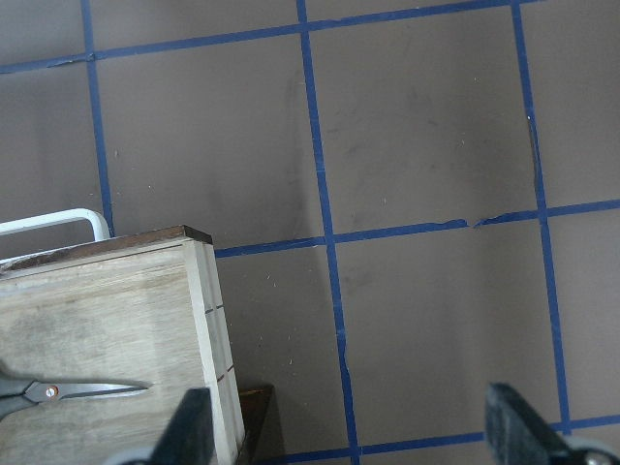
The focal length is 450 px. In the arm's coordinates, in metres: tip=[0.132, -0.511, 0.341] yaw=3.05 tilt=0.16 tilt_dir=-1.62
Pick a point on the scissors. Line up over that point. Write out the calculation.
Scissors: at (20, 392)
Spot straight below the gripper: (329, 304)
Offset right in the image ≈ -0.267 m
Offset up in the image ≈ -0.058 m
Image right, in the arm's axes = (cos(yaw), sin(yaw)) = (cos(3.05), sin(3.05)) = (-0.996, 0.091)
Image up, in the arm's axes = (-sin(yaw), cos(yaw)) = (-0.091, -0.996)
Move = offset right × image right + offset up × image up = -0.267 × (-0.996, 0.091) + (-0.058) × (-0.091, -0.996) = (0.271, 0.033) m
Target = tip + move = (0.132, -0.511) + (0.271, 0.033) = (0.403, -0.478) m
Distance to move = √(0.271² + 0.033²) = 0.273 m
Lined up to begin with (within 0.02 m)? 0.273 ≥ 0.02, so no
